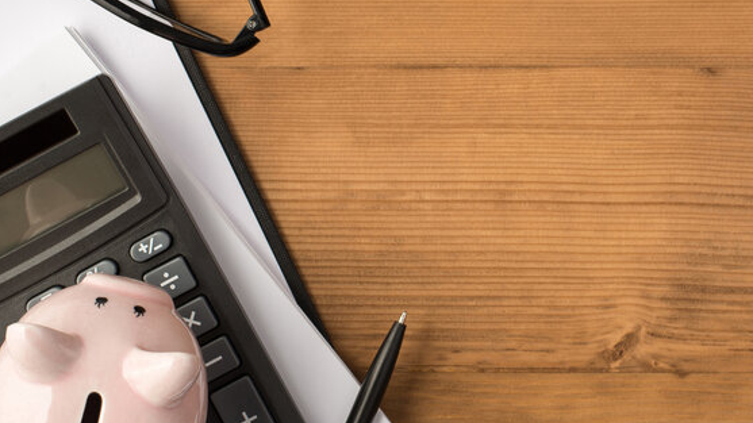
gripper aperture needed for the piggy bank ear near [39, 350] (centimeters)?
2.3 centimeters

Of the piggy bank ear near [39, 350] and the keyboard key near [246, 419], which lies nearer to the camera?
the piggy bank ear

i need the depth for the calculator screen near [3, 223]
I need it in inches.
16.7 inches

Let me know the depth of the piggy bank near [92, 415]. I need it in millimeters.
348 millimeters

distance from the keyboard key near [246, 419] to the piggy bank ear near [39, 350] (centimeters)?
11.5 centimeters

